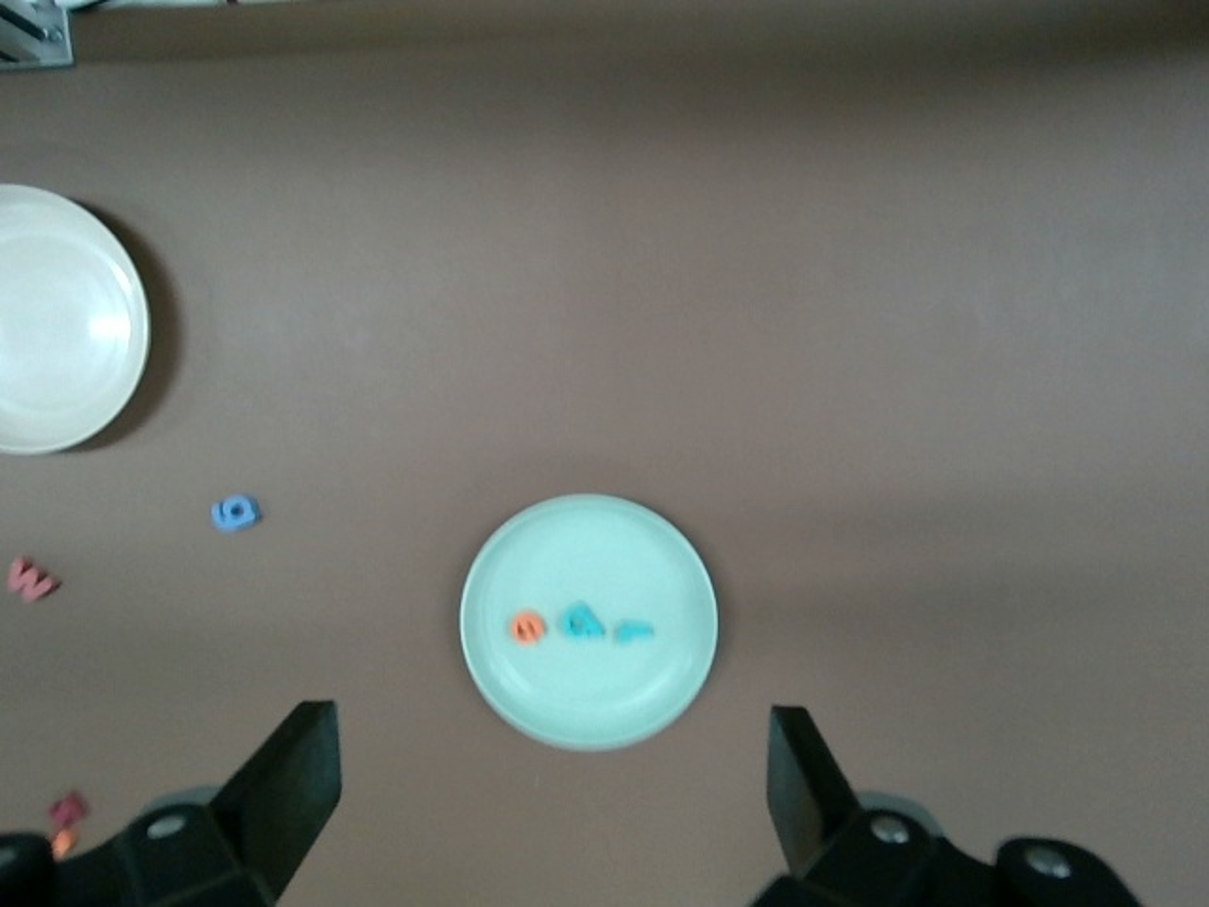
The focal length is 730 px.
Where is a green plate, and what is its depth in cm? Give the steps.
Pixel: (590, 698)
Opposite edges: (459, 622), (718, 622)
Size in the image = 718 - 459 = 259 px
Actual size: about 20.1 cm
Depth = focal length * actual size / size in the image = 730 * 20.1 / 259 = 56.7 cm
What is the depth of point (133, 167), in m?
0.564
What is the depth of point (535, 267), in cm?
56.5
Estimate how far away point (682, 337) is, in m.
0.567
